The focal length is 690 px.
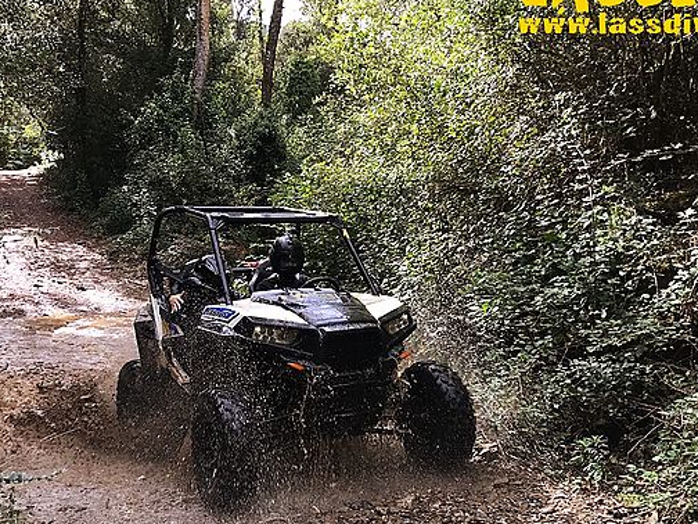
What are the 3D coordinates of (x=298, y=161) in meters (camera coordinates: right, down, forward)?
(-1.24, -2.45, 16.98)

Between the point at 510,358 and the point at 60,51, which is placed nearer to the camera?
the point at 510,358

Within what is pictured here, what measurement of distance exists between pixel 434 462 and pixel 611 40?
4.77 meters

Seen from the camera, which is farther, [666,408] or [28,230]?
[28,230]

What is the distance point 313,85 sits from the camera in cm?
2152

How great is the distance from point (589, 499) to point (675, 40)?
446cm

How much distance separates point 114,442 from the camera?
6.42 metres

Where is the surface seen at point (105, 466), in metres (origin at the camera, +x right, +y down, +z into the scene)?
(-2.12, 1.78, 5.95)

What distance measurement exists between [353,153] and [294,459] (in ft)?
26.4

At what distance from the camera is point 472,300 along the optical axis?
7.32 metres

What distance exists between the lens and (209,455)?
4.65 metres

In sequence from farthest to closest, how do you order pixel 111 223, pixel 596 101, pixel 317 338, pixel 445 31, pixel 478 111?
1. pixel 111 223
2. pixel 445 31
3. pixel 478 111
4. pixel 596 101
5. pixel 317 338

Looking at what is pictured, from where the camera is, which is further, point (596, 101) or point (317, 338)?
point (596, 101)

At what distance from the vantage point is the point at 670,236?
19.3ft

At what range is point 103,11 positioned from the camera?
19.5 meters

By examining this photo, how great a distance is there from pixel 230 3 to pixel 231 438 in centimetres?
2119

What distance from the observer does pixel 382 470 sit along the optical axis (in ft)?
17.4

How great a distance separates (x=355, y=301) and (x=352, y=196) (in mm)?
6068

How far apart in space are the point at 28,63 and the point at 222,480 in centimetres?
1548

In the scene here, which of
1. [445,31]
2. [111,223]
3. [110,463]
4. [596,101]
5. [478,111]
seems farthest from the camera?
[111,223]

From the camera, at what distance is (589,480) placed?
4949 millimetres

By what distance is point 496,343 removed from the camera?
22.1 ft

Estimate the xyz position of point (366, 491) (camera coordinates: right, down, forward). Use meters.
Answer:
(0.13, 1.68, 5.02)
